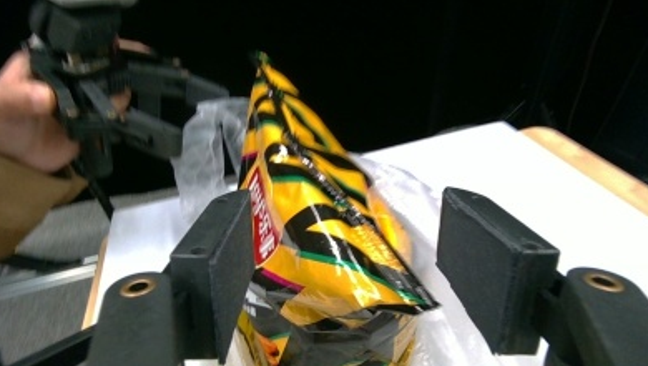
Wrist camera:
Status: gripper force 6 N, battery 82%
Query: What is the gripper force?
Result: 6 N
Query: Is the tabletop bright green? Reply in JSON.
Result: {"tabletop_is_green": false, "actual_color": "white"}
Query: Estimate how far from the lens pixel (466, 98) is. In centimetres, please.
Result: 135.2
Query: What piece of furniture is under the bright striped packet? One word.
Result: Table
Query: For this image, determine the depth of the chip bag at (313, 232). In centimetres, please.
Result: 13.0
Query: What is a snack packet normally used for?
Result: Holding and storing food
